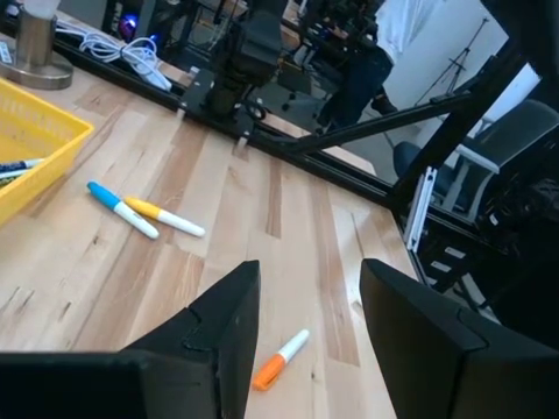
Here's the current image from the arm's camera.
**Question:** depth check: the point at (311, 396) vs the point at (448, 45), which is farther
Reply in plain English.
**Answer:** The point at (448, 45) is further away.

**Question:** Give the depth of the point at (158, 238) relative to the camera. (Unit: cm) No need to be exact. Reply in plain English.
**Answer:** The depth is 38cm.

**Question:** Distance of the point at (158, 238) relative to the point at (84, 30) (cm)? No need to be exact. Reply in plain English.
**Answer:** roughly 46cm

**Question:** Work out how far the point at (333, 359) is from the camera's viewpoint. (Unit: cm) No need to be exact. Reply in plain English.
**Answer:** 37cm, roughly.

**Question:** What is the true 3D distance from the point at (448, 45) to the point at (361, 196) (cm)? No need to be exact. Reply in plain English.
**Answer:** That's roughly 434cm.

